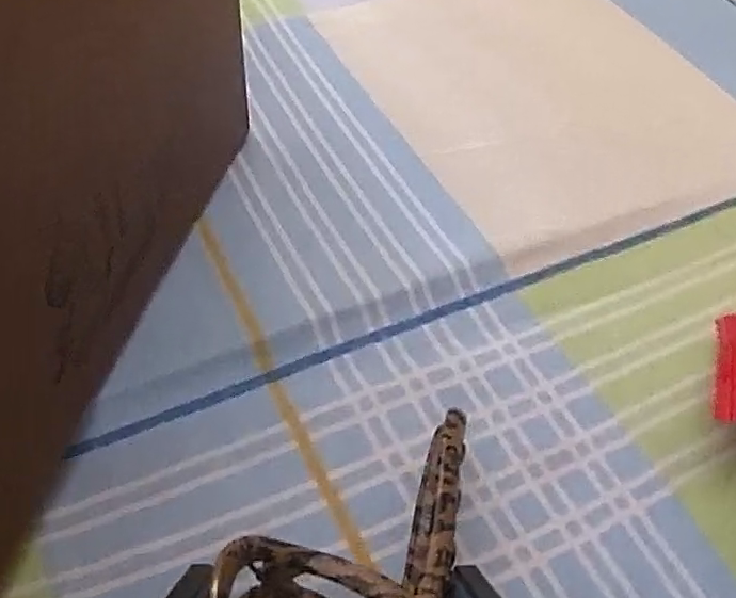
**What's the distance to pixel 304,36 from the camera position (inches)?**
12.8 in

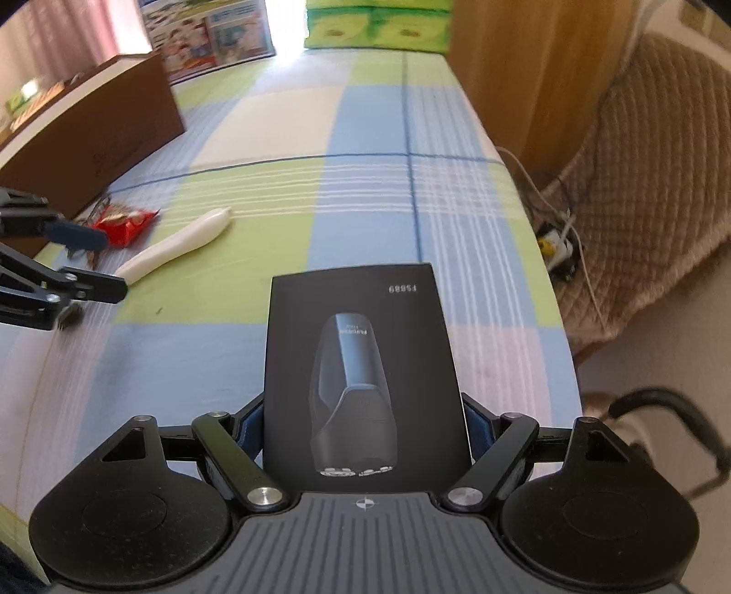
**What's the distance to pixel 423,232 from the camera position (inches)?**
9.1 in

